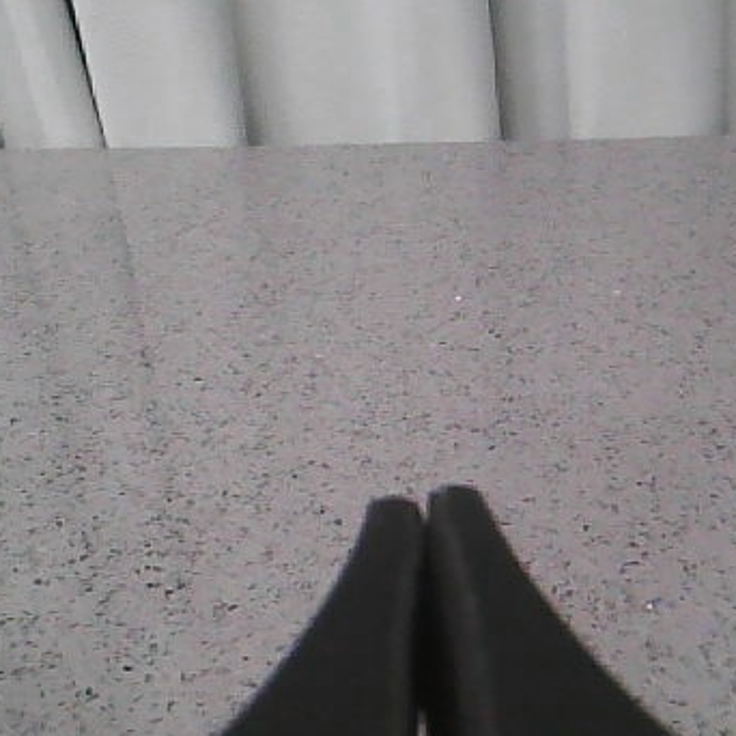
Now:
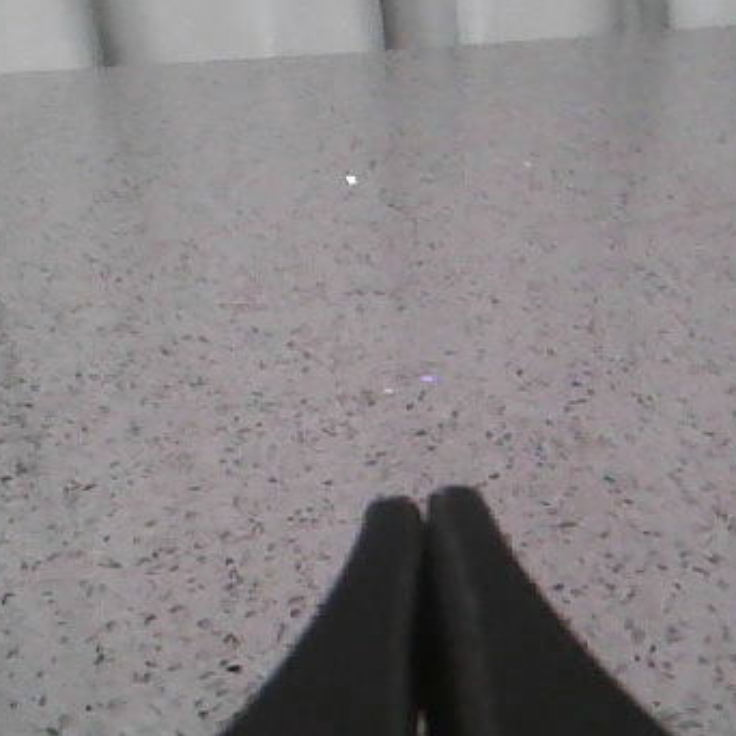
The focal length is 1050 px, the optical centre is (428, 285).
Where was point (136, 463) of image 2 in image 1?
[271, 588]
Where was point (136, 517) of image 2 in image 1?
[270, 641]
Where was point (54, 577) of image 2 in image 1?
[208, 691]
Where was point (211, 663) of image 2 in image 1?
out of view
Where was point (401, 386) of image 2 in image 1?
hidden
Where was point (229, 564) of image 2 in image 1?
hidden
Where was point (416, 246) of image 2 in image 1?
[512, 378]
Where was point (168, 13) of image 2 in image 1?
[307, 98]
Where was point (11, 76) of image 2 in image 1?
[168, 150]
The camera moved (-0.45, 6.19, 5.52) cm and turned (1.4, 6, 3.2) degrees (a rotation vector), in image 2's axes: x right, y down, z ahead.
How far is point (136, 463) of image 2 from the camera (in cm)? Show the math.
In image 1: (271, 588)
Lens distortion: small
With the camera's turn undone = (271, 588) rotated by (-1.4, -6, -3.2) degrees = (173, 634)
Parallax in y = 634 - 463 = 171 px
Pixels from centre = 634 - 285 = 349 px
Depth = (focal length * move down - pixels from centre * move ahead) / parallax = (1050 * 6.19 - 349 * 5.52) / 171 = (6499.5 - 1926.48) / 171 = 4573.02 / 171 = 26.7 cm
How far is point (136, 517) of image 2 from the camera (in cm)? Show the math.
In image 1: (270, 641)
Lens distortion: small
With the camera's turn undone = (270, 641) rotated by (-1.4, -6, -3.2) degrees = (175, 689)
Parallax in y = 689 - 517 = 172 px
Pixels from centre = 689 - 285 = 404 px
Depth = (focal length * move down - pixels from centre * move ahead) / parallax = (1050 * 6.19 - 404 * 5.52) / 172 = (6499.5 - 2230.08) / 172 = 4269.42 / 172 = 24.8 cm
